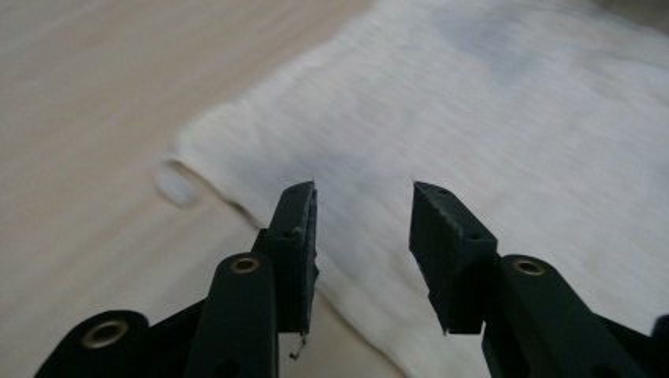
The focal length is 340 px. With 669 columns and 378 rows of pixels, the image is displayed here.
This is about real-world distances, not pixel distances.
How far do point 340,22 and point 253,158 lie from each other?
117 mm

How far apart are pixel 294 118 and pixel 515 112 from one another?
127mm

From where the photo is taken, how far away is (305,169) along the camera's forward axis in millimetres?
173

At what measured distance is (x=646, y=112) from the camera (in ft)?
0.663

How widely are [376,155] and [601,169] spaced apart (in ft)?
0.397

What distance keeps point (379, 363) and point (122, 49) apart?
0.224 m

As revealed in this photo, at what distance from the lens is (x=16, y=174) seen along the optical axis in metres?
0.165

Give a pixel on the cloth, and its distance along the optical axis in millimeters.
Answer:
(507, 128), 191 millimeters

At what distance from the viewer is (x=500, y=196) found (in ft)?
0.560

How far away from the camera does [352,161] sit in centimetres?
17.6

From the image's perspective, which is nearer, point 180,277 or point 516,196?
point 180,277

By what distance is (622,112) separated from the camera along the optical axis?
201 mm

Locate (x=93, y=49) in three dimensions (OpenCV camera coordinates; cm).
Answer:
(-14.6, -8.5, 20.5)

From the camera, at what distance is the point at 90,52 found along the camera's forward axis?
0.204 metres

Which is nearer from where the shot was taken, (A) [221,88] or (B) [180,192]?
(B) [180,192]

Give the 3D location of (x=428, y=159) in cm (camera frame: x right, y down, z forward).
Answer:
(4.9, -1.5, 17.9)

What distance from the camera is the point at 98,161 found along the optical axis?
17.0 cm

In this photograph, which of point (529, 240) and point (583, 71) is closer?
point (529, 240)
